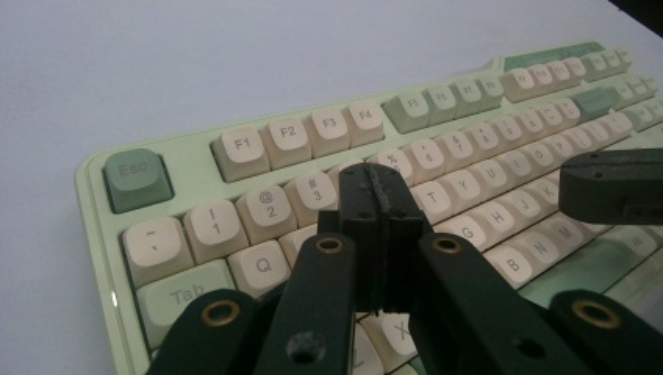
distance camera to the spot at pixel (446, 199) - 14.4 cm
distance camera to the spot at pixel (243, 233) - 11.5 cm
the spot at pixel (207, 92) farther than the spot at pixel (227, 227) by - 8.1 cm
camera-to-spot at pixel (36, 132) distance - 15.6 cm
the spot at pixel (605, 163) depth estimate - 12.3 cm
sensor-to-spot at pixel (171, 250) distance - 10.4 cm
